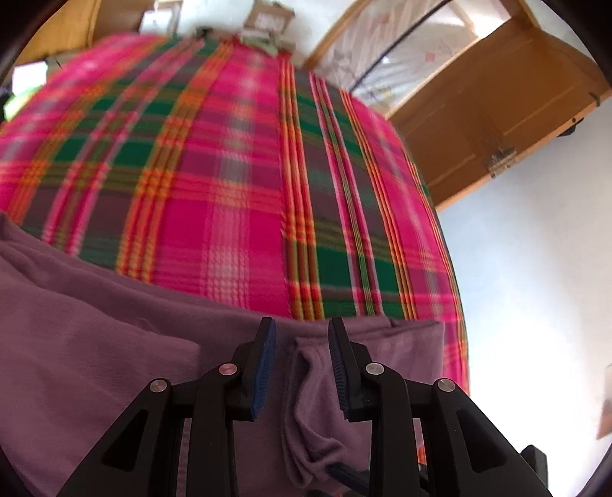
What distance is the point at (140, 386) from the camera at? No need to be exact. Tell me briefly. About 87 mm from the camera.
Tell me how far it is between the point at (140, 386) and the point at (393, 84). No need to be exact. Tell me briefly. Around 1999 mm.
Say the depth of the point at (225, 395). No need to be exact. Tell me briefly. Roughly 66 mm.
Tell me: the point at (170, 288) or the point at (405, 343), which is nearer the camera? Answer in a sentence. The point at (170, 288) sits closer.
